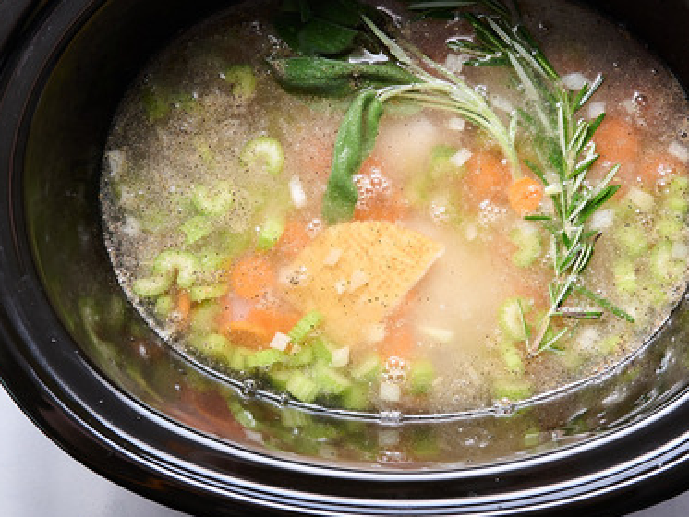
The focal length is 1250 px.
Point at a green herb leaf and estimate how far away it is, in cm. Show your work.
Location: (335, 74)
Endpoints: (270, 71), (418, 80)
Apparent size = √((418 - 270)² + (80 - 71)²) = 148 px
Physical size ≈ 6.6 cm
Distance from the camera = focal length · physical size / apparent size = 1250 · 6.6 / 148 = 55.7 cm
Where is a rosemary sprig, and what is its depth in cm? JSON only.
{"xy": [551, 152], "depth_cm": 54.8}
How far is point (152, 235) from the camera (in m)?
0.556
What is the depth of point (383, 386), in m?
0.546
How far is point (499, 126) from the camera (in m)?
0.548
